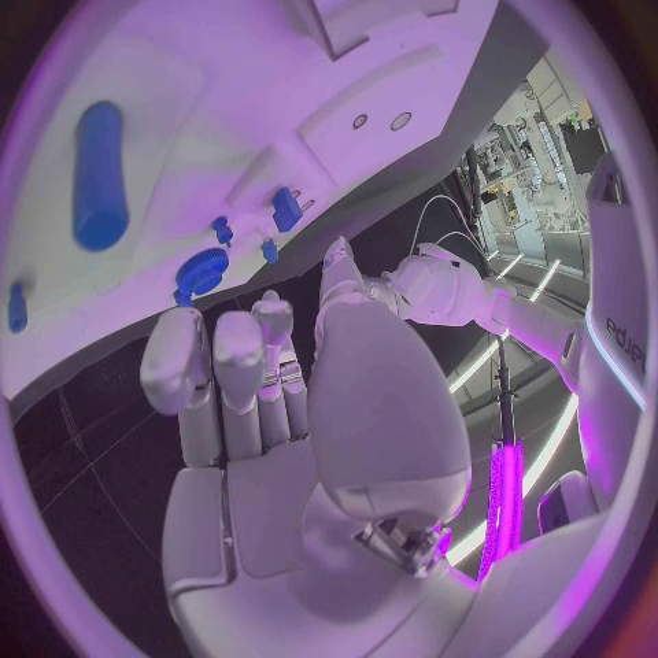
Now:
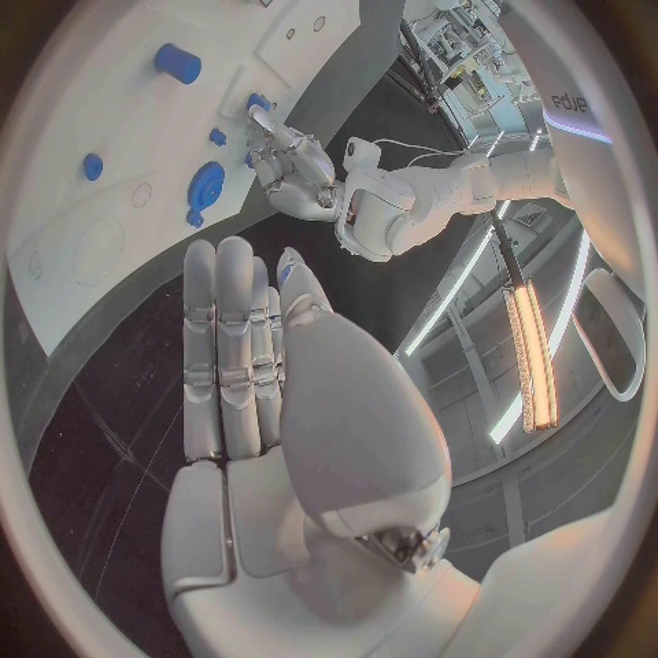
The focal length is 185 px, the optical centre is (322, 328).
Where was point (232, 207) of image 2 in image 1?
[237, 278]
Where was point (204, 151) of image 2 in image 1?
[204, 238]
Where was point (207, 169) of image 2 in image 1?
[206, 255]
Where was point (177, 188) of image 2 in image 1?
[162, 271]
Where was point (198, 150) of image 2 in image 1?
[194, 235]
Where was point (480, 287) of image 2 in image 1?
[468, 398]
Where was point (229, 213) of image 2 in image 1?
[233, 282]
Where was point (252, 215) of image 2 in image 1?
[262, 281]
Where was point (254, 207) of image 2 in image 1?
[265, 275]
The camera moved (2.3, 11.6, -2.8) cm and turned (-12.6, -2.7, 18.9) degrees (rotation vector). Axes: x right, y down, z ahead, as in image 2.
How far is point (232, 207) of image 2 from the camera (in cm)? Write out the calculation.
In image 1: (237, 278)
Lens distortion: too large to triangulate
Depth ≈ 33.4 cm
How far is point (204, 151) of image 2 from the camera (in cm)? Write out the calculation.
In image 1: (204, 238)
Lens distortion: too large to triangulate
Depth ≈ 16.2 cm
